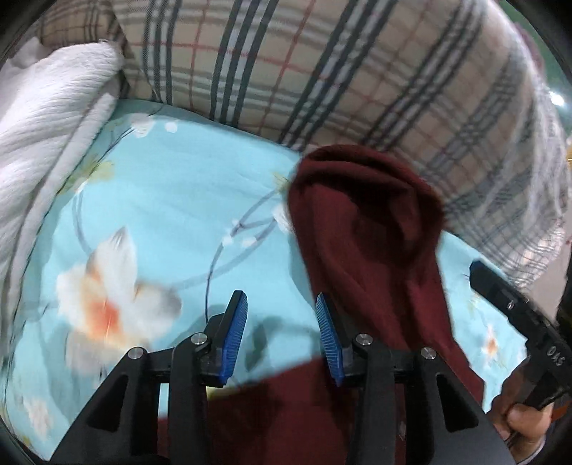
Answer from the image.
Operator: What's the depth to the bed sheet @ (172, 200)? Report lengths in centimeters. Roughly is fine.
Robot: 16 cm
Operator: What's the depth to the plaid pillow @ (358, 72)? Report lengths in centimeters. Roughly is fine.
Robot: 13 cm
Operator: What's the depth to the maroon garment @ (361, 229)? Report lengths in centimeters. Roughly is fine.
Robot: 20 cm
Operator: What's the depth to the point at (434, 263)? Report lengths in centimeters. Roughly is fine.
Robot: 20 cm
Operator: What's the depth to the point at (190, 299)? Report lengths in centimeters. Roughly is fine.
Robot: 14 cm
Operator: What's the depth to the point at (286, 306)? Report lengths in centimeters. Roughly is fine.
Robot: 17 cm
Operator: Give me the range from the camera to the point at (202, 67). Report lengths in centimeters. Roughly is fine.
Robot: 14 cm
